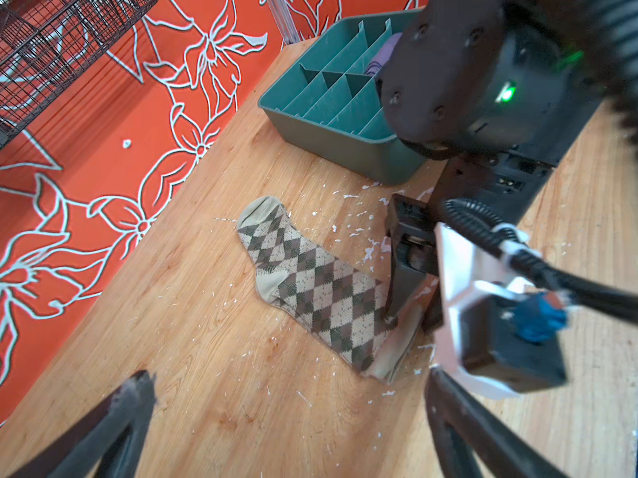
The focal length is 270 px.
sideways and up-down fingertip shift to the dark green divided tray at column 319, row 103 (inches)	2.6 to the right, 2.5 up
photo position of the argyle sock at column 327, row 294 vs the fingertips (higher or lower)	higher
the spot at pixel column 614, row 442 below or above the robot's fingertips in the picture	below
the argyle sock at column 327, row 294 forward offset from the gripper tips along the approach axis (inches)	7.6
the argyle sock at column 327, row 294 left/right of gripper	right
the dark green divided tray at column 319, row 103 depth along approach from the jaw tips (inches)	16.9
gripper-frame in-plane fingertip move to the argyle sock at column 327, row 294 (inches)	2.2 to the right, 4.7 down
